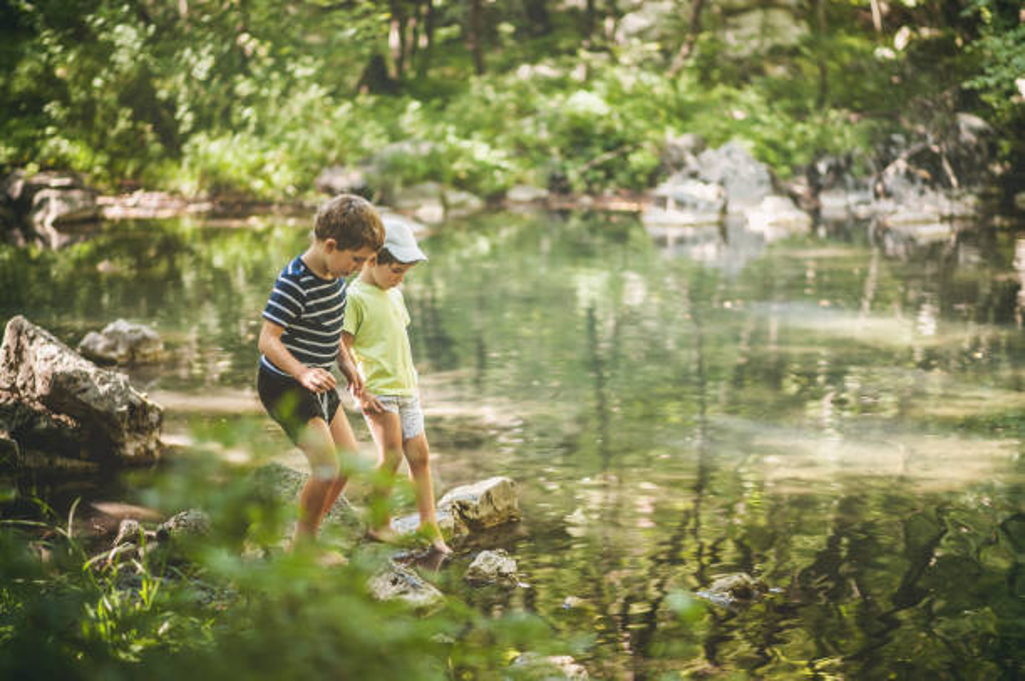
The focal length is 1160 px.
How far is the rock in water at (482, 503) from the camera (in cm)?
527.3
